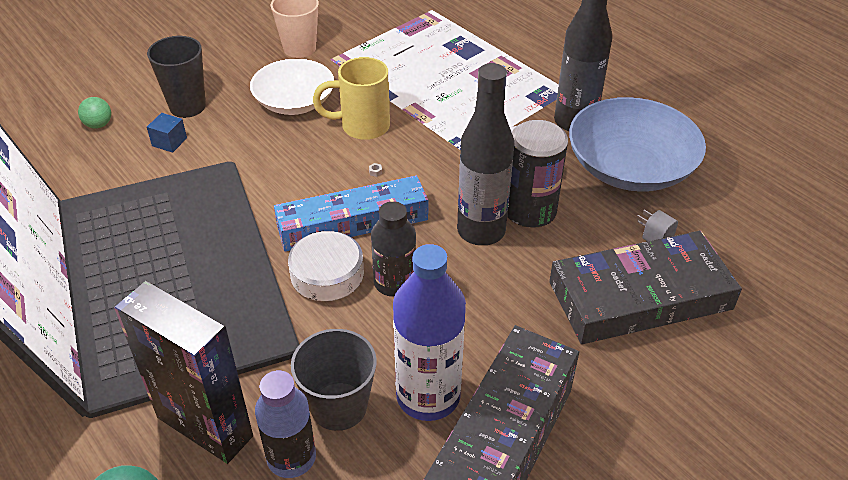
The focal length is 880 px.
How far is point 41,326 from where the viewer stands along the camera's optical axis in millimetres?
851

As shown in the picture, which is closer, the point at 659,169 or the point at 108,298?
the point at 108,298

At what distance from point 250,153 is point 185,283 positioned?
24.7 cm

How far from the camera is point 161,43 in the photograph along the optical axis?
119.6 centimetres

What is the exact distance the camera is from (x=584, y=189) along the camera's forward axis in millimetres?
1126

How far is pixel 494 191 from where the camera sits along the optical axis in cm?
99.4

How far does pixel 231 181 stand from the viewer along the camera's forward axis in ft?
3.66

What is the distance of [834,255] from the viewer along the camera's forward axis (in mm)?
1046

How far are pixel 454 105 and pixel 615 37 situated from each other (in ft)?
1.02

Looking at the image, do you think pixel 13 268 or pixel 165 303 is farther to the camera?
pixel 13 268

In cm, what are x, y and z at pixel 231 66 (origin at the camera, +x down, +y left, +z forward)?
(-26.0, 28.9, 131.4)

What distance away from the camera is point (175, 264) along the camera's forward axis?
1.01 metres

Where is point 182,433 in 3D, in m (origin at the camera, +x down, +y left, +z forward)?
(0.192, 0.240, 0.870)

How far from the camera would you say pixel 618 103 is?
1.19 m

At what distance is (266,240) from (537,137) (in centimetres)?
34.7

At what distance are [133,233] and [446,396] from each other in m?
0.45

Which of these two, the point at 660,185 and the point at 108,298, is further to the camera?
the point at 660,185
